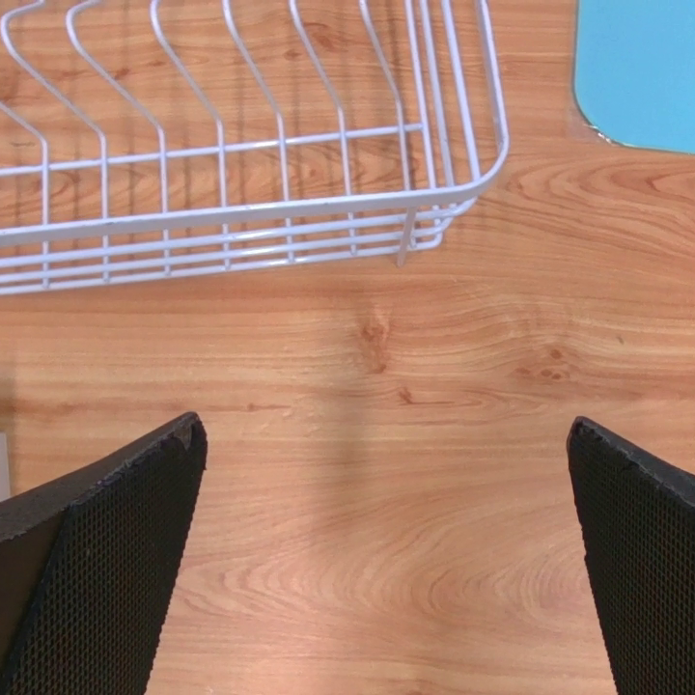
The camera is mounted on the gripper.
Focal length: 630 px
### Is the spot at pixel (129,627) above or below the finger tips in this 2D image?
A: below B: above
A: below

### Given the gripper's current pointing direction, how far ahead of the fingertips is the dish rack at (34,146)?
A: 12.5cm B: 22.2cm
B: 22.2cm

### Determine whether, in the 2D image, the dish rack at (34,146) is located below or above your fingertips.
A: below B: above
B: above

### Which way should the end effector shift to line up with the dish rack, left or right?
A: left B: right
A: left

